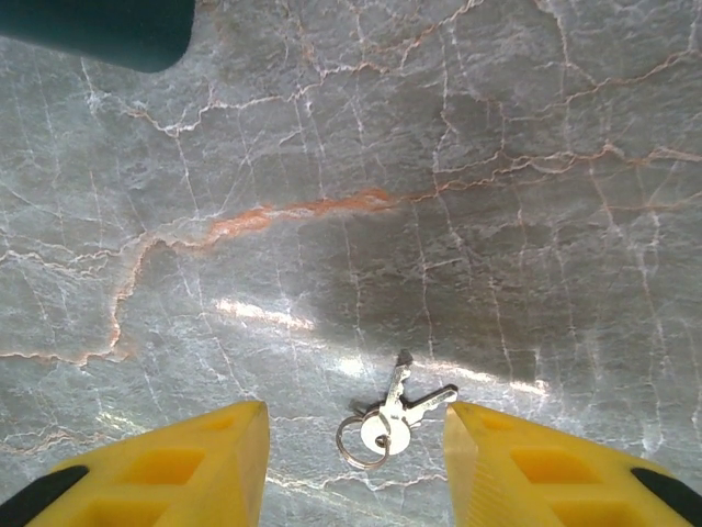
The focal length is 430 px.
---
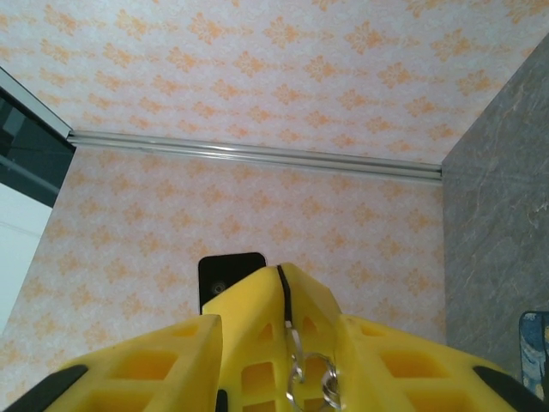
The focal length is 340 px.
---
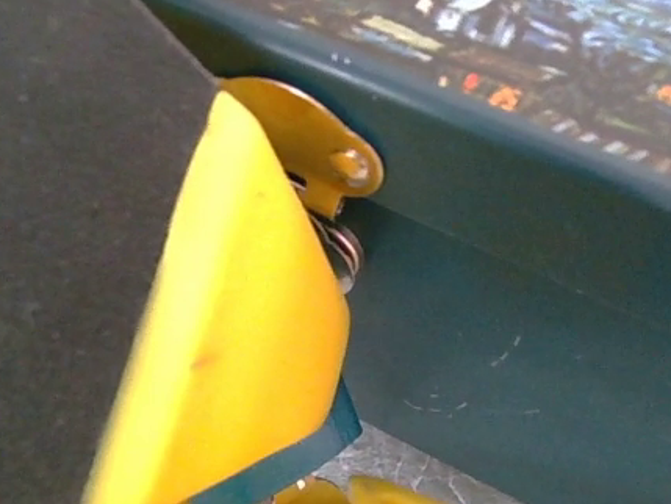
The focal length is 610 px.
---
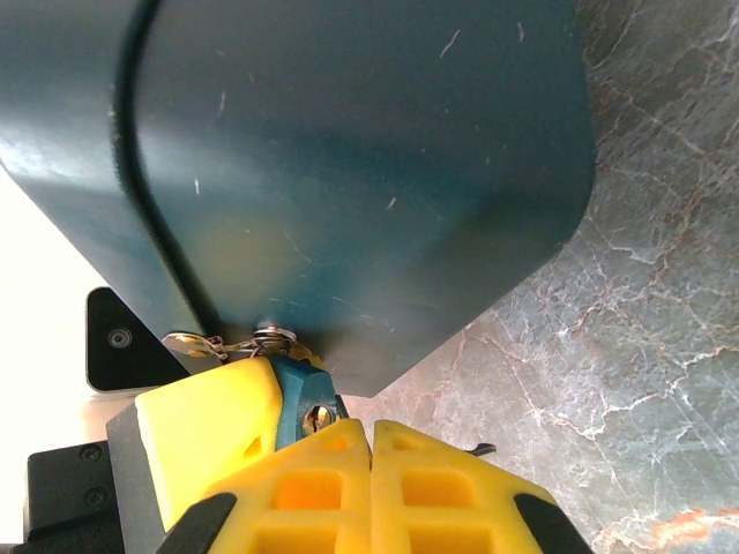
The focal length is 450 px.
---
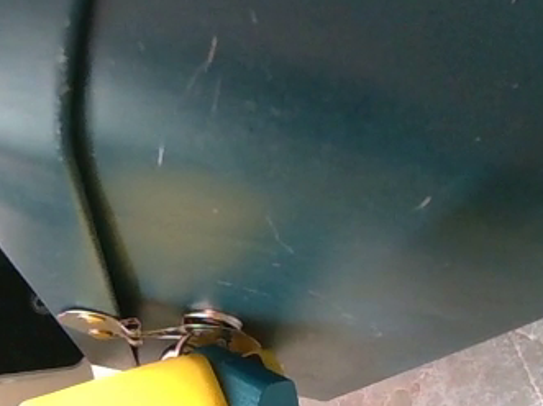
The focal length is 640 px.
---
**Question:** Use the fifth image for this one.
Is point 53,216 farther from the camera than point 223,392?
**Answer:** No.

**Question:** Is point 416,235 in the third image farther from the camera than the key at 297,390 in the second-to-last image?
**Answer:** No.

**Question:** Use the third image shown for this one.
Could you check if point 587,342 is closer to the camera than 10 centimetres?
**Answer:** Yes.

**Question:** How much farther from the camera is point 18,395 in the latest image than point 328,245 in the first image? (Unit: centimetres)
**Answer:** 6.7 centimetres.

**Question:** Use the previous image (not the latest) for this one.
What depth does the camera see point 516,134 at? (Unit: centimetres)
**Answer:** 7.0 centimetres.

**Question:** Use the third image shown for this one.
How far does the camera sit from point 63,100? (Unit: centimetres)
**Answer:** 4.4 centimetres.

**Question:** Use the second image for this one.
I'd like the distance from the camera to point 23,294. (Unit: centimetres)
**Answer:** 77.8 centimetres.

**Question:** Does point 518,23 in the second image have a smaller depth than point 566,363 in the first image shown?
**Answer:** No.

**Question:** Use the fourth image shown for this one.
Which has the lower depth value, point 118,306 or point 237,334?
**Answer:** Point 237,334.

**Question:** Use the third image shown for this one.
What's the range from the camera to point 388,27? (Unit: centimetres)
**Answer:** 7.5 centimetres.

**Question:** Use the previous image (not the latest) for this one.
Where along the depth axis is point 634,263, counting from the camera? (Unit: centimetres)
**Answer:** 11.2 centimetres.

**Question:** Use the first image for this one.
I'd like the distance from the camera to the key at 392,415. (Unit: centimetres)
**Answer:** 12.1 centimetres.

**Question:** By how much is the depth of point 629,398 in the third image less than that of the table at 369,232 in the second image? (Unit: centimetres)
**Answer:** 68.9 centimetres.

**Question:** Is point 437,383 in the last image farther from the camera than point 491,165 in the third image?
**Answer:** Yes.

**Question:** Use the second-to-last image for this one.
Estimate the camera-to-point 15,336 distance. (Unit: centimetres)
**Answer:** 60.2 centimetres.

